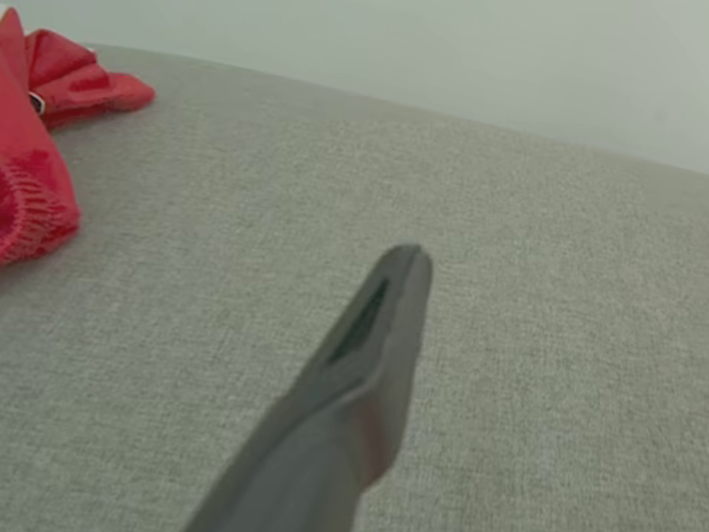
- Is the point at (229, 56) nearer than 200 cm to the camera or not? Reply YES or NO.
= YES
- Does the point at (623, 349) sit beyond the 40 cm mark from the camera? Reply YES or NO.
= NO
- Please tell me the depth of the point at (120, 29) as seen from the camera. Report lengths in cm. Round it. Just the number.
= 70
- Check: the point at (393, 214) nearer than 18 cm to camera? Reply YES or NO.
= NO
- Not the pixel distance, the real one: how far is the point at (120, 29) from the point at (229, 56) (cm)? Round it. Just the number.
= 10
- What distance is there between the point at (83, 24) and the point at (216, 386) (cm)? Round it. Just the number.
= 57
- Taking depth into account, what's the distance between the point at (393, 214) and the point at (444, 123) (cm)? Round it. Just the number.
= 11
- So how far away from us is the point at (444, 123) in this picture (cm)? Round it. Just the number.
= 40
